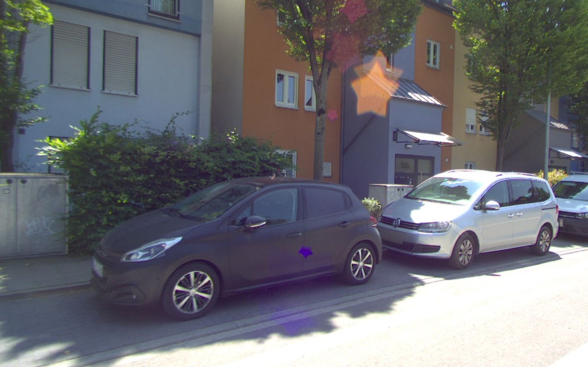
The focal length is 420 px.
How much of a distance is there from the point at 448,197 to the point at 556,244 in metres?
3.88

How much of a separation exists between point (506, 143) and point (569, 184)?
9840 millimetres

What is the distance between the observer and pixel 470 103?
2076 centimetres

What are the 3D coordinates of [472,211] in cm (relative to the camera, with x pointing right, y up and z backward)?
(315, -48, -726)

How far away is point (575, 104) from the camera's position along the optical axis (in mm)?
25562

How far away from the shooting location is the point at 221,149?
8809mm

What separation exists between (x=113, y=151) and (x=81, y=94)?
14.8 ft

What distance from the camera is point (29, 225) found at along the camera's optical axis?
6747 millimetres

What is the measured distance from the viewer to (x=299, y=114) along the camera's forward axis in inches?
595

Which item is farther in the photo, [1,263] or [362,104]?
[362,104]

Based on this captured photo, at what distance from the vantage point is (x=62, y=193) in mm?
6945

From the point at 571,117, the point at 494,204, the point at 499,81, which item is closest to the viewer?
the point at 494,204

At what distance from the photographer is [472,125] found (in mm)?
21275

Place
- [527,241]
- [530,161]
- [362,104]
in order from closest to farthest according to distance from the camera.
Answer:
[527,241] < [362,104] < [530,161]

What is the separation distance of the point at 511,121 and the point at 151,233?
1741 centimetres

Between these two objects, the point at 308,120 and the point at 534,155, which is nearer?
the point at 308,120

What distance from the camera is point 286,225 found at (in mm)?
5197

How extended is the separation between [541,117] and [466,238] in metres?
16.9

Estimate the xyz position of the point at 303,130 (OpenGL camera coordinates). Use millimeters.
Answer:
(378, 1847, -15223)

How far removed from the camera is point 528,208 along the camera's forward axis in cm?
824

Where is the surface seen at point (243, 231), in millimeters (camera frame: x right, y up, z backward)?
(-567, -526, -4806)

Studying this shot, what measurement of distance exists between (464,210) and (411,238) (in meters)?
1.08

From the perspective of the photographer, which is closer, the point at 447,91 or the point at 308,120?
the point at 308,120
